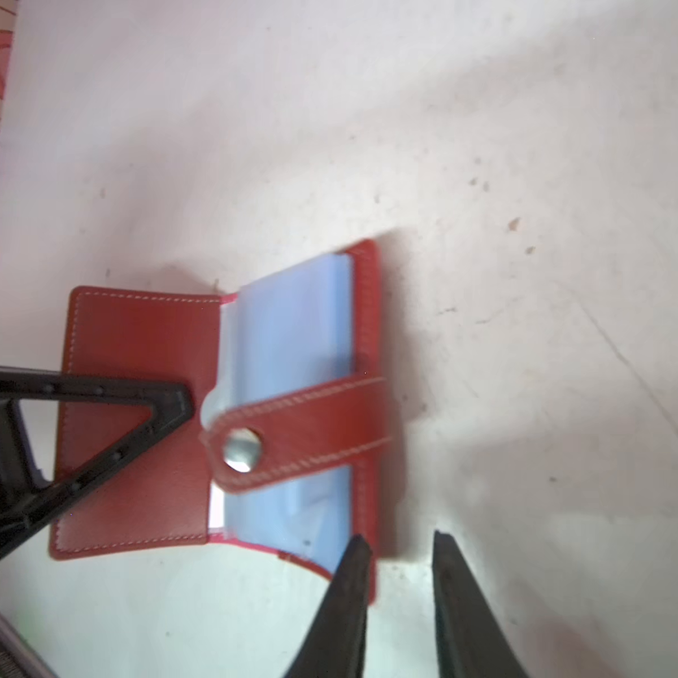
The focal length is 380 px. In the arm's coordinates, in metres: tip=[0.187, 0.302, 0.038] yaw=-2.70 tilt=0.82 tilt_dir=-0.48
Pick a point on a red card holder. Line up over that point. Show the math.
Red card holder: pixel (133, 335)
Where the gripper would land: (437, 526)
Gap right in the picture: about -0.129 m
Gap up in the picture: about 0.062 m
Picture right, in the arm's axes = (cos(yaw), sin(yaw)) = (cos(-2.70), sin(-2.70)) = (-0.904, -0.427)
Picture up, in the arm's axes = (-sin(yaw), cos(yaw)) = (0.427, -0.904)
Move = gap right * picture right + gap up * picture up = -0.129 * (-0.904, -0.427) + 0.062 * (0.427, -0.904) = (0.143, -0.001) m
Target = tip + move = (0.187, 0.302) + (0.143, -0.001) = (0.330, 0.301) m
Length of the move = sqrt(0.143^2 + (-0.001)^2) = 0.143 m
Already lined up (within 0.02 m)? 0.143 >= 0.02, so no
